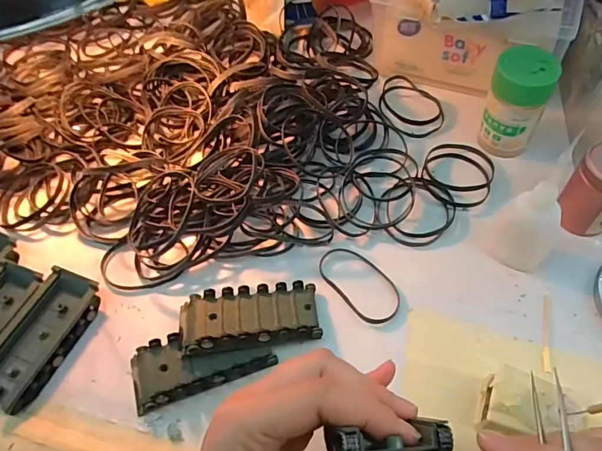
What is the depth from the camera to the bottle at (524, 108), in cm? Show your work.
Edge pixels: (535, 46), (497, 156)
Physical size parallel to the image plane ≈ 9.9 cm
Size in the image = sqrt((535 - 497)^2 + (156 - 46)^2) = 116 px
Focal length ≈ 450 px
Distance = focal length * physical size / size in the image = 450 * 9.9 / 116 = 38.4 cm
